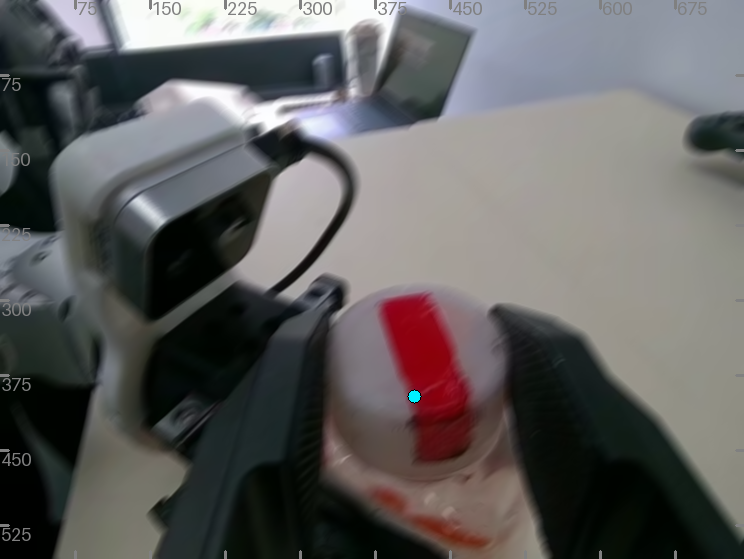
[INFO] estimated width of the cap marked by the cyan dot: 33 mm
